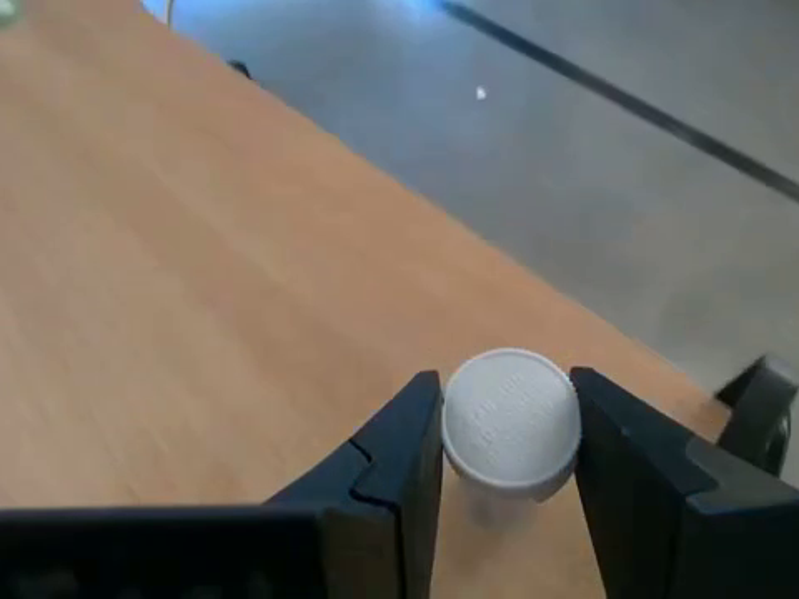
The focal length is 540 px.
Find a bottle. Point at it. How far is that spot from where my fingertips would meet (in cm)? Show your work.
Where the fingertips would meet: pixel (509, 392), depth ≈ 10.9 cm
Bottle: pixel (508, 421), depth ≈ 9.8 cm
Forward = object depth − fingertip depth = 9.8 − 10.9 = -1.1 cm
Right of the fingertips ≈ -0.1 cm
Down from the fingertips ≈ 0.3 cm
Straight-line distance = √(forward² + right² + down²) = √((-1.1)² + (-0.1)² + 0.3²) = 1.1 cm
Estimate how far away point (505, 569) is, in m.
0.146
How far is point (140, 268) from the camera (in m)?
0.187
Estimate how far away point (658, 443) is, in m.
0.073
